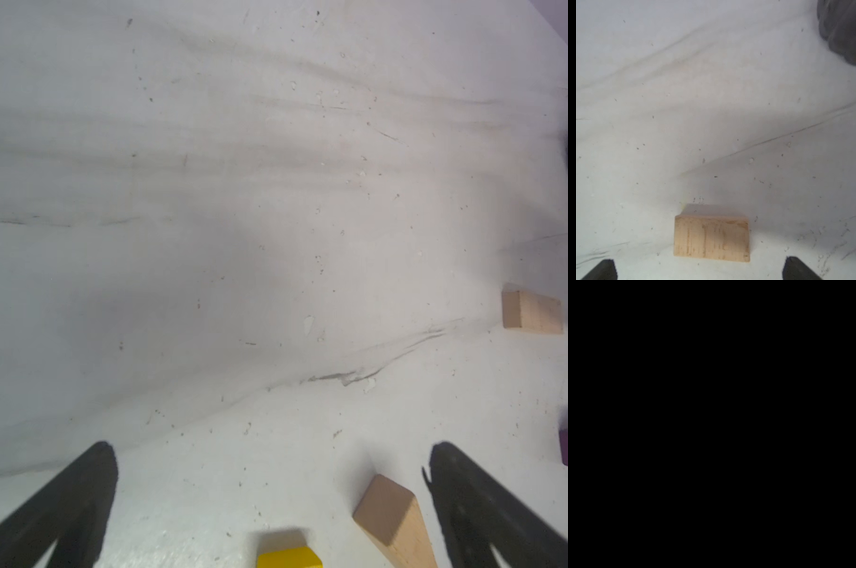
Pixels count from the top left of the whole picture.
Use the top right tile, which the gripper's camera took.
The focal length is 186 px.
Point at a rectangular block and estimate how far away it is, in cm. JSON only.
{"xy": [712, 240], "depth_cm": 14.4}
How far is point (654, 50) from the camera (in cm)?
20.2
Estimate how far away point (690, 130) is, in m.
0.178
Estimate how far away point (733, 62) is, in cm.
18.0
